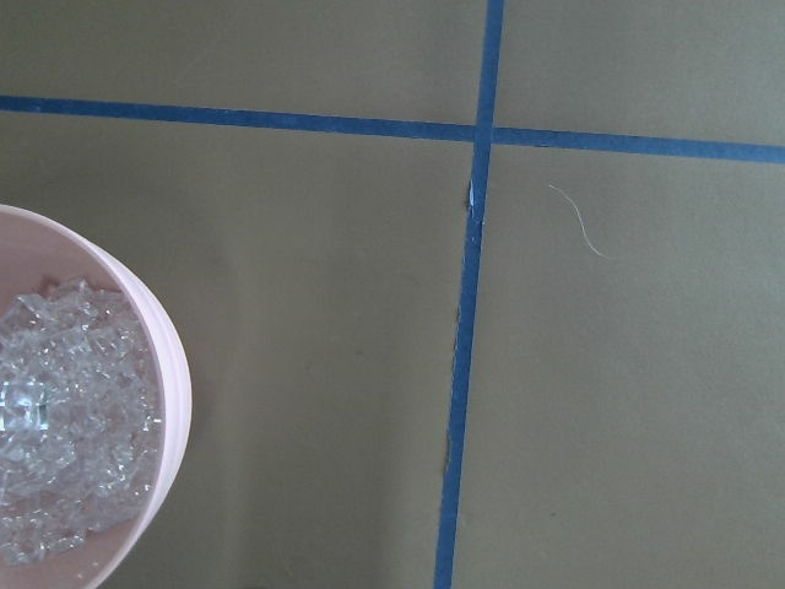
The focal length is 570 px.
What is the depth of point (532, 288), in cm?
33.7
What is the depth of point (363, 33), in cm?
35.2
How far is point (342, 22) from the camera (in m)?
0.353
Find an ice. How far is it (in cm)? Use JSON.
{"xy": [80, 411], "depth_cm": 31.2}
